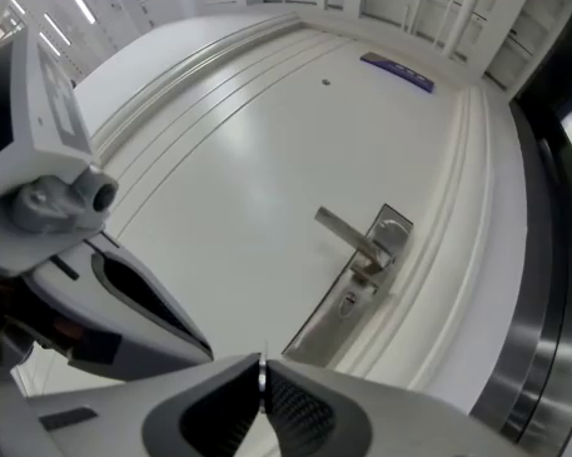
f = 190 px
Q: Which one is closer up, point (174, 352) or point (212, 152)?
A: point (174, 352)
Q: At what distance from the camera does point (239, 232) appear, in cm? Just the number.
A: 33.9
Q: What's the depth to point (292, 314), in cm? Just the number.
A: 28.5
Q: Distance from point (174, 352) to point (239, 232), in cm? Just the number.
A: 29.1
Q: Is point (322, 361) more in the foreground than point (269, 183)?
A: Yes
